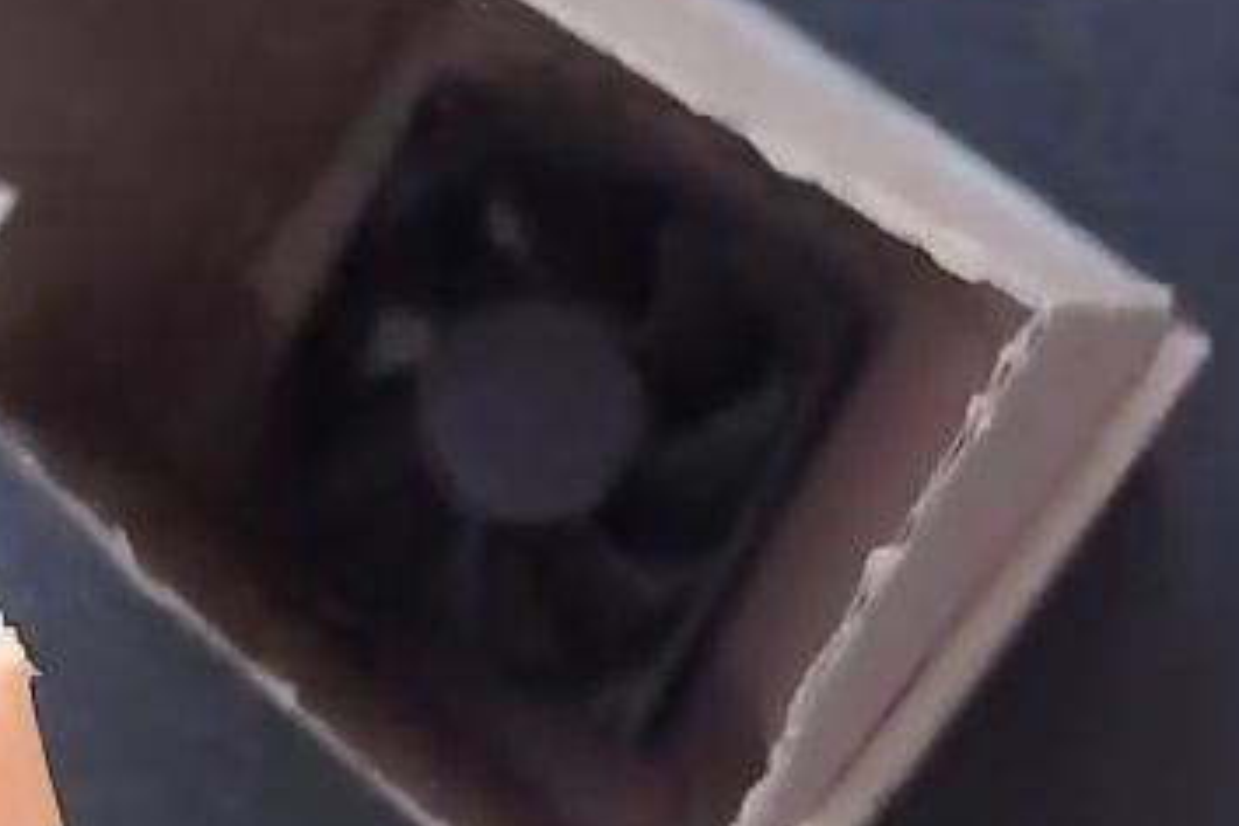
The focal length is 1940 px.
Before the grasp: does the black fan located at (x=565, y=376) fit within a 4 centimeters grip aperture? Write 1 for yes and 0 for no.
0
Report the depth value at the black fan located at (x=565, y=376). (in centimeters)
34.8 centimeters
